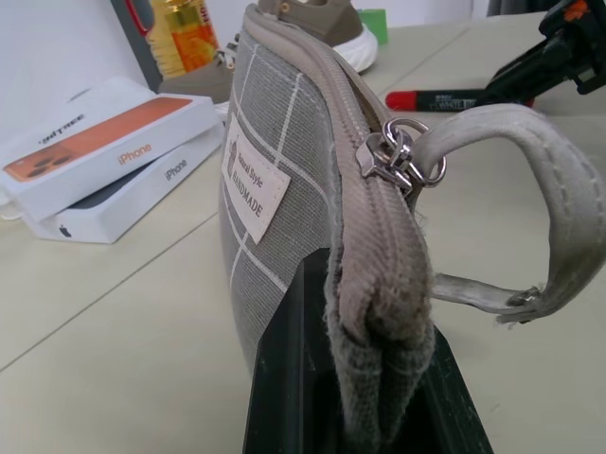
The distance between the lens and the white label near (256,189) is 130 mm.
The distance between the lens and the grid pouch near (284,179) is 115 mm.
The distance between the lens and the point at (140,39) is 542 mm.
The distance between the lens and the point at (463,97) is 304 mm.
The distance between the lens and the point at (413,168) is 70 mm.
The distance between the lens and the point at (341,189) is 72 mm.
